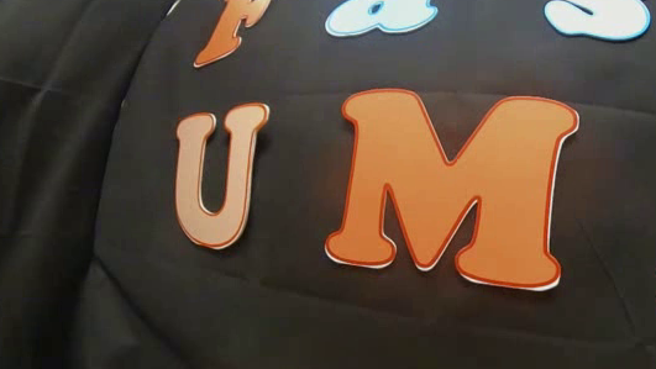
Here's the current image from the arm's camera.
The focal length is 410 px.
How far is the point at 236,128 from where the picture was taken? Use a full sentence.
Looking through the camera, the point at 236,128 is about 74.8 cm away.

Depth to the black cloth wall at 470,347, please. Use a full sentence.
The distance from the camera to the black cloth wall at 470,347 is 48.5 cm.

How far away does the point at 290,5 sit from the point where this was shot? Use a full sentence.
By my estimate, the point at 290,5 is 78.5 cm from the camera.

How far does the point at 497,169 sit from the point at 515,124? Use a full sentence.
The real-world distance between the point at 515,124 and the point at 497,169 is approximately 8.0 cm.

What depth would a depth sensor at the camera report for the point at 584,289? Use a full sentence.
The range from the camera to the point at 584,289 is 41.3 cm.

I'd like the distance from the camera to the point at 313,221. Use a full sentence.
The estimated depth of the point at 313,221 from the camera is 63.6 cm.

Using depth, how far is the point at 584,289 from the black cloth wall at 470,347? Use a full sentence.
The Euclidean distance from the point at 584,289 to the black cloth wall at 470,347 measures 19.3 cm.

